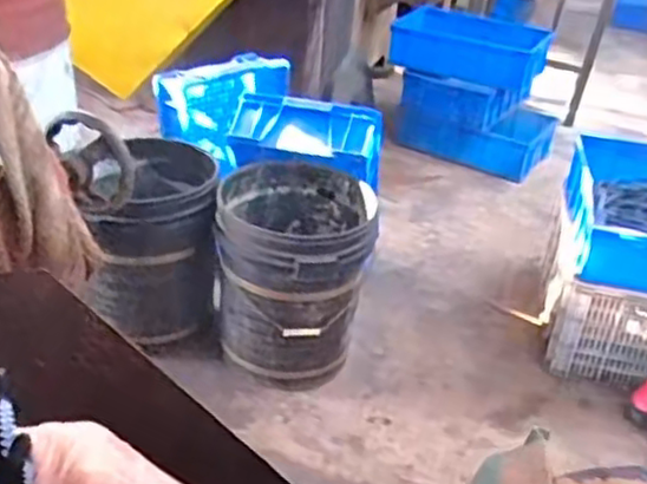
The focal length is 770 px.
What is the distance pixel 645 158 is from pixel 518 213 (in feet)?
2.121

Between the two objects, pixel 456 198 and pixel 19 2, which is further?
pixel 456 198

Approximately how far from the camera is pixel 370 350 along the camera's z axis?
6.630 feet

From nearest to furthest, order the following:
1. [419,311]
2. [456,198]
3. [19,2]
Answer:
[19,2] < [419,311] < [456,198]

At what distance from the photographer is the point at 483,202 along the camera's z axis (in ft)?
9.335

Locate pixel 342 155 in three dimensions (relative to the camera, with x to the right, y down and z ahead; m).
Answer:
(0.047, -0.211, 1.894)

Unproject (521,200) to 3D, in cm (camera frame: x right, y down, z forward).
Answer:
(73.1, -15.5, 289.9)

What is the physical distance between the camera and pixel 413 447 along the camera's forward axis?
1755 millimetres

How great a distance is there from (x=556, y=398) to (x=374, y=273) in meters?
0.700

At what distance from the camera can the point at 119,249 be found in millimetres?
1766

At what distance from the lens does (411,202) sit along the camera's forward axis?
2829 mm

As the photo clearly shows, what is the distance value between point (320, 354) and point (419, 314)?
0.533m

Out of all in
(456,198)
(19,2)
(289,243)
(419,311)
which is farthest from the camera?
(456,198)

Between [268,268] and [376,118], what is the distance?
1.825 ft

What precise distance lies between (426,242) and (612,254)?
2.738 feet

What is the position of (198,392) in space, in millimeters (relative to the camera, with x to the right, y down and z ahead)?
(-286, 345, 1763)

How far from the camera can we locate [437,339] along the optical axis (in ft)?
7.021

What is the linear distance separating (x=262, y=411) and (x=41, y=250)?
46.25 inches

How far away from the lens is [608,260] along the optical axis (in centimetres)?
178.7

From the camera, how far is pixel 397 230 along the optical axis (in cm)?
262.0

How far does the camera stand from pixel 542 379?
77.80 inches

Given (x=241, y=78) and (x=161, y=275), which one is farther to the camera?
(x=241, y=78)

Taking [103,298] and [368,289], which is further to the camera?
[368,289]
